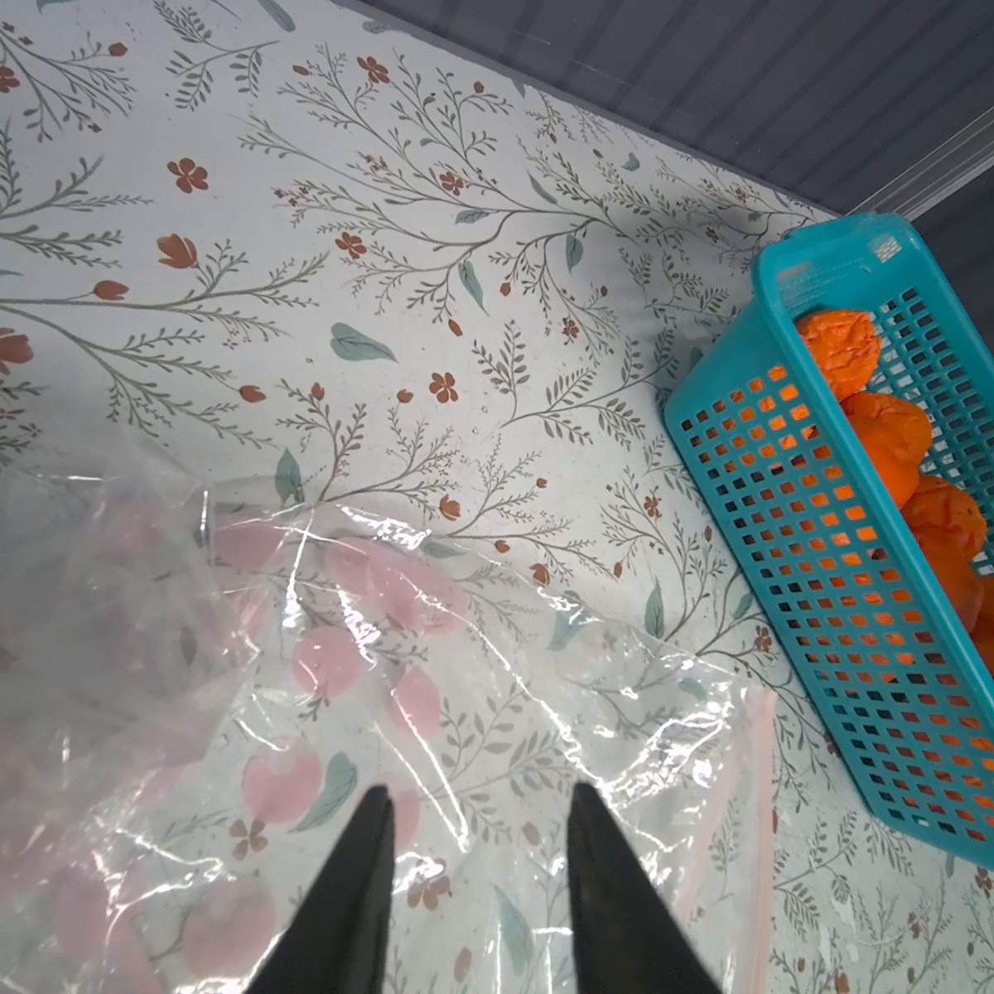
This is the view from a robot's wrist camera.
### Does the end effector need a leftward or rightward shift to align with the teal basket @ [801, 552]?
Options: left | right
right

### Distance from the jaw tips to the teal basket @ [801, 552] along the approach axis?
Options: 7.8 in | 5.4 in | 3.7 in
7.8 in

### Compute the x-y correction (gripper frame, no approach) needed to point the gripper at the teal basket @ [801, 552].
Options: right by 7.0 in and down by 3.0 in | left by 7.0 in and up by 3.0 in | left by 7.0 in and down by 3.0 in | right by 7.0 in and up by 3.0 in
right by 7.0 in and down by 3.0 in

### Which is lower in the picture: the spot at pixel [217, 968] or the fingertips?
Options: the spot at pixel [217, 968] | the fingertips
the spot at pixel [217, 968]

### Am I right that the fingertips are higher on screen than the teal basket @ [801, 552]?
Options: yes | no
no

